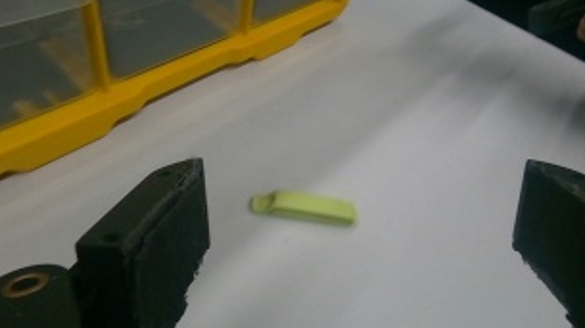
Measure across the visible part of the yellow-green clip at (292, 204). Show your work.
Actual size ≈ 6.6 cm
Opposite edges: (253, 198), (355, 214)
Size in pixels = sqrt((355 - 253)^2 + (214 - 198)^2) = 103 px
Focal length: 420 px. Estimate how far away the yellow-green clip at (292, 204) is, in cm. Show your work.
Depth = focal length * actual size / size in pixels = 420 * 6.6 / 103 = 26.9 cm
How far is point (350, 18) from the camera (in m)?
0.447
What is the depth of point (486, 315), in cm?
25.9
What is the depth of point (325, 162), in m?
0.305
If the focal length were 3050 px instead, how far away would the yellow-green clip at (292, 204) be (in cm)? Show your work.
Depth = focal length * actual size / size in pixels = 3050 * 6.6 / 103 = 195.4 cm
